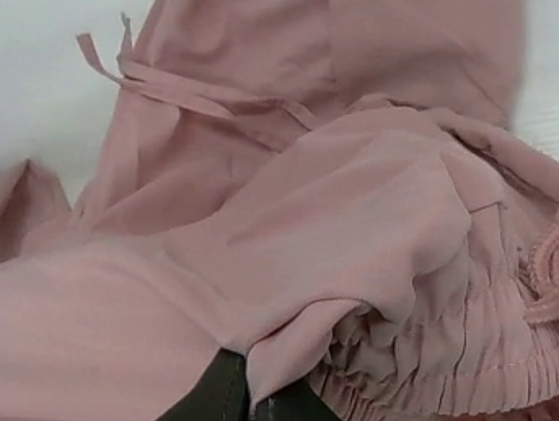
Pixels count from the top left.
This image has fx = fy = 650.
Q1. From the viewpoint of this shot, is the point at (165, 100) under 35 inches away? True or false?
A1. true

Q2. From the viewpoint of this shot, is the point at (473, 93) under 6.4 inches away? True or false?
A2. false

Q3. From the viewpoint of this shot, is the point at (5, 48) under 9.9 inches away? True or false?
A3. false

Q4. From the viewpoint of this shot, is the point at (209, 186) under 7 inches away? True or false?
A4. false

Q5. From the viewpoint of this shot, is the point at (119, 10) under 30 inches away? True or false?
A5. true

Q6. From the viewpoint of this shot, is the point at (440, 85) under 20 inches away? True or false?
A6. true

